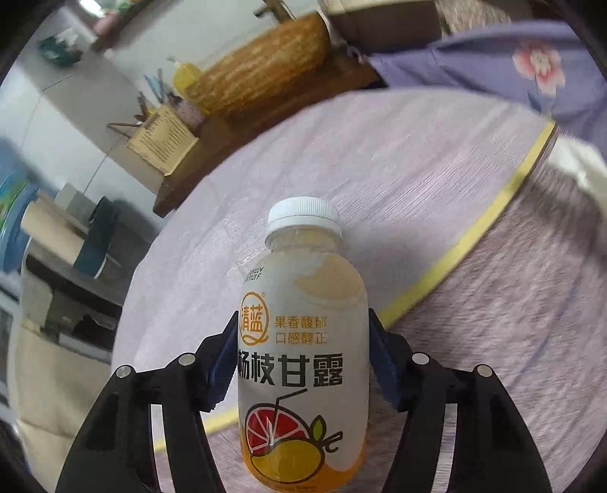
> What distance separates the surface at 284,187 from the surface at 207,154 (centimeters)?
Somewhere around 30.2 centimeters.
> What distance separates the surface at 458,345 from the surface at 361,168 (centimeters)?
Somewhere around 17.5 centimeters.
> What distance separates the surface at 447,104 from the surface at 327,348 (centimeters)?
Somewhere around 30.0 centimeters.
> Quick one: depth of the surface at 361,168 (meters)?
The depth is 0.211 meters.
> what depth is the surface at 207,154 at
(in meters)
I'd say 0.438 meters.
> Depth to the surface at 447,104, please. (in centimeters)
About 20.1 centimeters from the camera.
